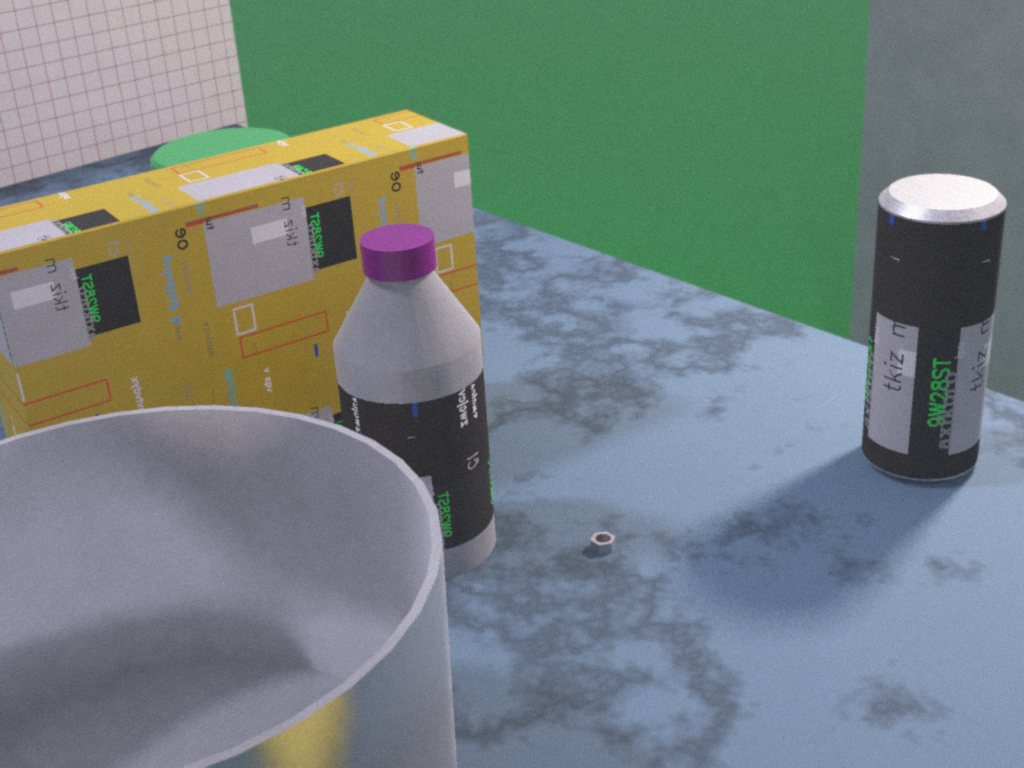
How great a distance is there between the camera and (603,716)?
0.511 meters

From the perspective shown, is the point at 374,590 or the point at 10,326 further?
the point at 10,326

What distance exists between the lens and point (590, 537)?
0.616 m

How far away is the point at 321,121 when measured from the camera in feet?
11.856

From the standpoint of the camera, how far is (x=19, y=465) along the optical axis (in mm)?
489

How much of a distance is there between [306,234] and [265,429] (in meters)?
0.142

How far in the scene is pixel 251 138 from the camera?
2.373 feet

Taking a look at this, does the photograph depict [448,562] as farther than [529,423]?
No

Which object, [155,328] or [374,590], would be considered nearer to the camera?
[374,590]

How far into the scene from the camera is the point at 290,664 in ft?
1.778

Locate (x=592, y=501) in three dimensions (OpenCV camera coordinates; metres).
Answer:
(0.037, 0.054, 0.642)

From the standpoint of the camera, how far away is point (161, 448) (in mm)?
505

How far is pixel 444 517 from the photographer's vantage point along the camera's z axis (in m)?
0.580

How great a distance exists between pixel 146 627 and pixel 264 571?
0.054 m

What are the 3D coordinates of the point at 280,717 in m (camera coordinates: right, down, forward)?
(-0.086, 0.124, 0.515)

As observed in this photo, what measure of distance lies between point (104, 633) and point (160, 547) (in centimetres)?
4.2

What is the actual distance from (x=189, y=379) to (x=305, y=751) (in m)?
0.285
